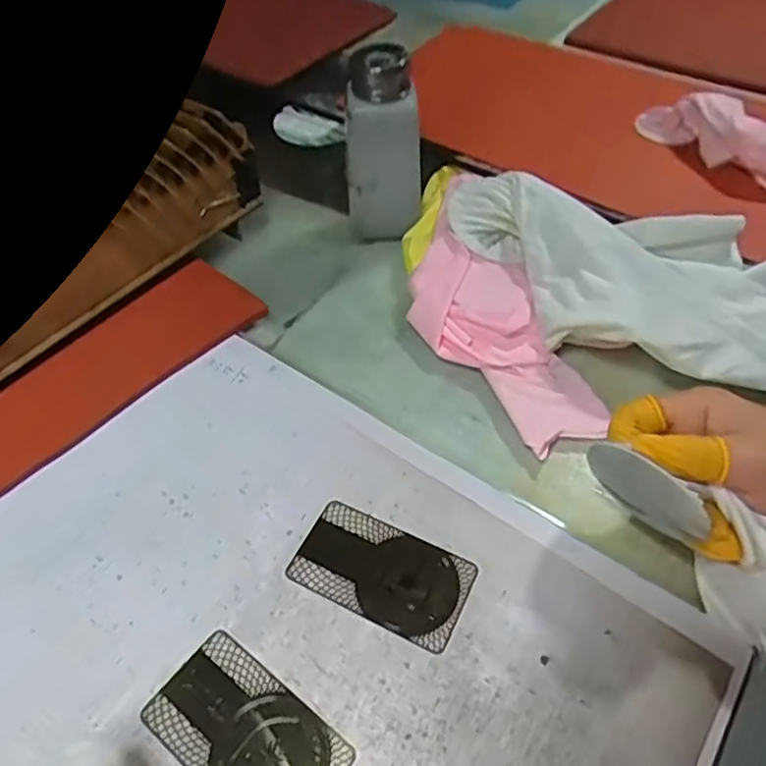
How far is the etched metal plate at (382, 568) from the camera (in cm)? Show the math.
Edges: (305, 538), (460, 615)
True size ≈ 8.7 cm
Size in pixels = √((460 − 305)² + (615 − 538)²) = 173 px
Focal length ≈ 640 px
Distance from the camera = focal length × true size / size in pixels = 640 × 8.7 / 173 = 32.2 cm
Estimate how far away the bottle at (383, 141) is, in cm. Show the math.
Edges: (383, 43), (383, 239)
True size ≈ 13.8 cm
Size in pixels = 239 − 43 = 196 px
Distance from the camera = focal length × true size / size in pixels = 640 × 13.8 / 196 = 45.1 cm
